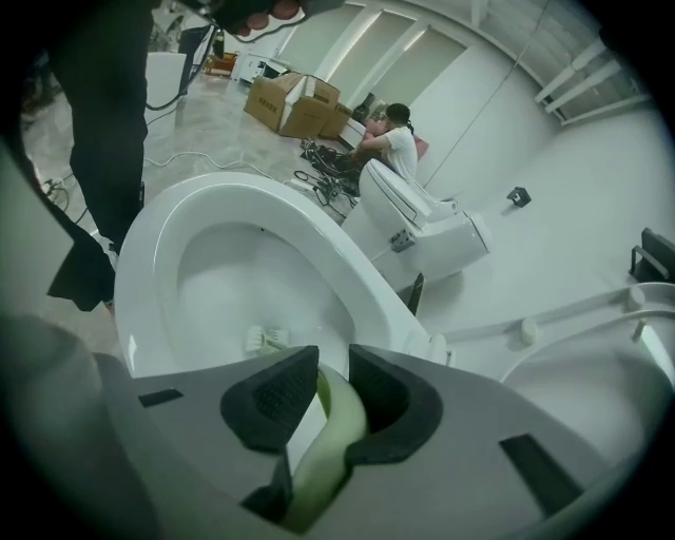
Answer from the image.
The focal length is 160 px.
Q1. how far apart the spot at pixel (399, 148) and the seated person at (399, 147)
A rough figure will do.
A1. That's roughly 1 cm.

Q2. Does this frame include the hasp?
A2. no

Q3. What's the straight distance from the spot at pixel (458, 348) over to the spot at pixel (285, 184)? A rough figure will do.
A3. Roughly 116 cm in a straight line.

